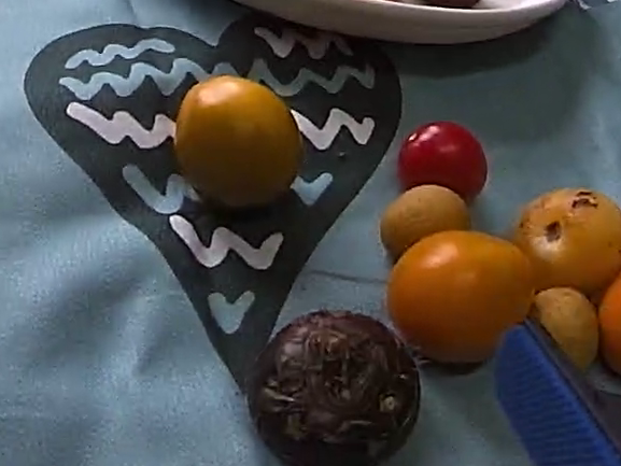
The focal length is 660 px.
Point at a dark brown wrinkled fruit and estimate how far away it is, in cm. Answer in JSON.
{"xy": [335, 387], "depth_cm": 14.4}
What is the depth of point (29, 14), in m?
0.266
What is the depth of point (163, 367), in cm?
16.2
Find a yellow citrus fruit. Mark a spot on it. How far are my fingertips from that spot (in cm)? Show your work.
Where the fingertips would meet: at (229, 308), depth ≈ 13.1 cm
Yellow citrus fruit: at (239, 140), depth ≈ 19.1 cm
Ahead = object depth - fingertip depth = 19.1 - 13.1 = 6.0 cm
Right of the fingertips ≈ 0.3 cm
Down from the fingertips ≈ -3.4 cm
Total distance = sqrt(ahead^2 + right^2 + down^2) = sqrt(6.0^2 + 0.3^2 + (-3.4)^2) = 6.9 cm
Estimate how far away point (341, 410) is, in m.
0.140
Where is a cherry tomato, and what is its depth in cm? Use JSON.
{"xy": [442, 155], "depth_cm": 20.6}
